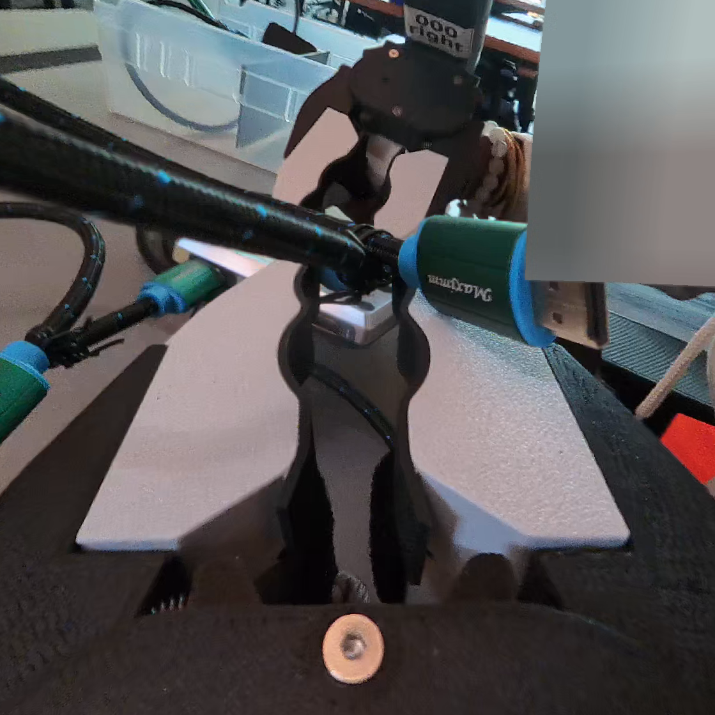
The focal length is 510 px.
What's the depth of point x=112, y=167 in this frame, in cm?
5.1 centimetres
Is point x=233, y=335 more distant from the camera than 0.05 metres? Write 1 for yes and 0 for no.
1
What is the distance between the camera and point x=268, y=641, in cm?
5.4 centimetres
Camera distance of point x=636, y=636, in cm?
5.8 centimetres
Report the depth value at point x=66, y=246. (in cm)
29.0 centimetres
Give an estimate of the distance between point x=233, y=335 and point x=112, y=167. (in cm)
4.8 centimetres
